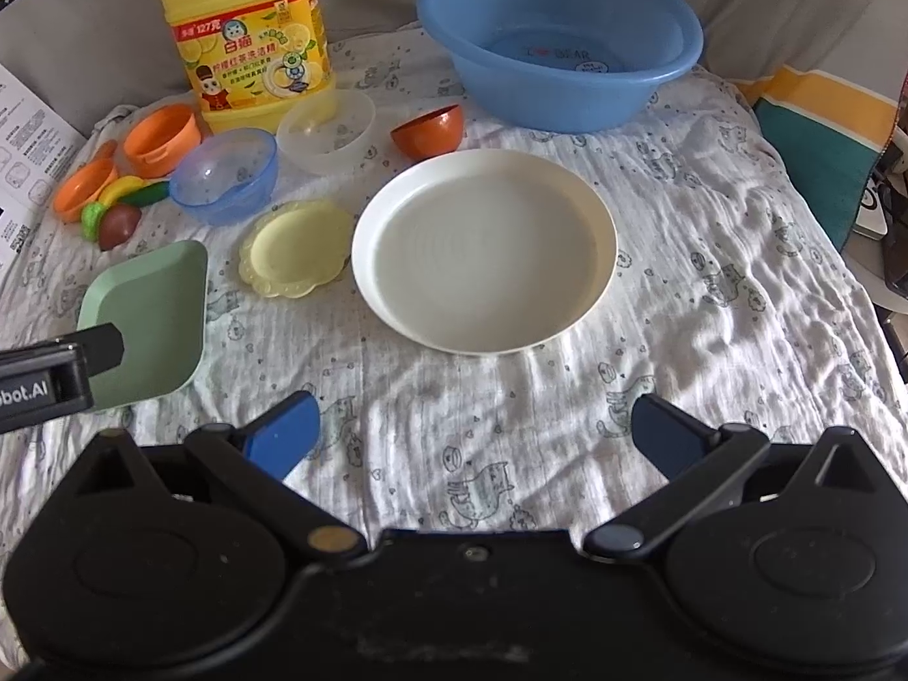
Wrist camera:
Which way should the camera pan to push the yellow detergent jug out of the frame as quickly as possible: right or left?
Answer:
Right.
If the image were rotated by two quarter turns, would the green square plate located at [152, 319] sit on the right or left?
Answer:
Right.
